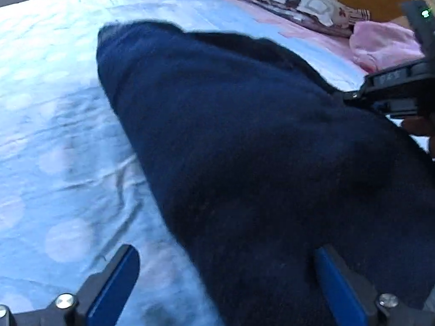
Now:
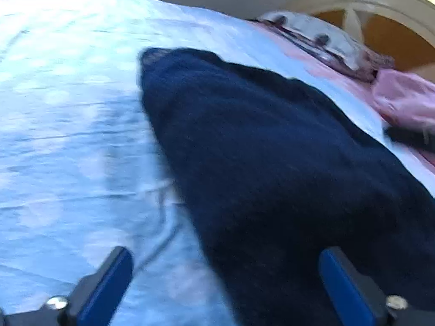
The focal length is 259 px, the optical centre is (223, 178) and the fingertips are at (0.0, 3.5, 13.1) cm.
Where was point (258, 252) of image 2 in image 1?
[221, 211]
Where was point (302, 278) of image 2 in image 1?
[276, 240]
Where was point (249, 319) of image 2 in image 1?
[219, 295]
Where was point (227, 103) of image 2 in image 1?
[184, 65]
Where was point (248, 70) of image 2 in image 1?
[211, 36]
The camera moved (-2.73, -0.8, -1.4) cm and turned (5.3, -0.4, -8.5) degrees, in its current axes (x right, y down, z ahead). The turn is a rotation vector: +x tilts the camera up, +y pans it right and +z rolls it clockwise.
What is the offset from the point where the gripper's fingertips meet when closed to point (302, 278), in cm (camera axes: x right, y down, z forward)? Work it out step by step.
Same point in image 1: (276, 240)
Lens distortion: too large to triangulate
Depth by eye ≈ 13.2 cm
Right of the camera ≈ 4.4 cm
Down from the camera ≈ 5.5 cm
Offset = (right, down, depth) − fingertips = (4.4, 5.5, 13.2) − (0.0, 3.5, 13.1) = (4.4, 2.0, 0.1) cm
Between the fingers? no
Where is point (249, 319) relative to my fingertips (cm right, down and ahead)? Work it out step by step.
Same point in image 1: (219, 295)
Lens distortion: too large to triangulate
Depth by eye ≈ 12.7 cm
Right of the camera ≈ 1.4 cm
Down from the camera ≈ 7.7 cm
Offset = (right, down, depth) − fingertips = (1.4, 7.7, 12.7) − (0.0, 3.5, 13.1) = (1.4, 4.2, -0.4) cm
Between the fingers? no
